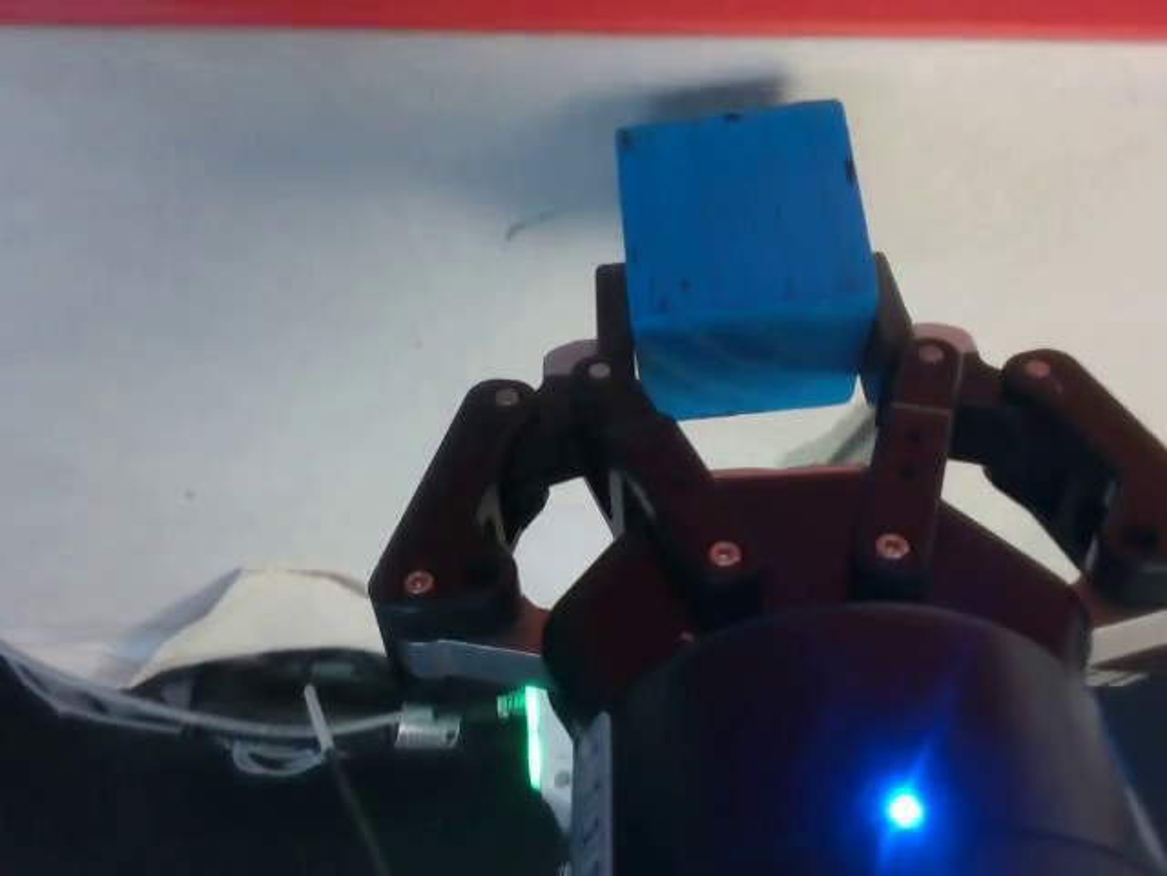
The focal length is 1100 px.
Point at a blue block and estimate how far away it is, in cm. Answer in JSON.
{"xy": [748, 250], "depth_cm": 21.6}
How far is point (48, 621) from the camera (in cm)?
56.7
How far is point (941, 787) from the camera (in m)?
0.106
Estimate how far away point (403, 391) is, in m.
0.379
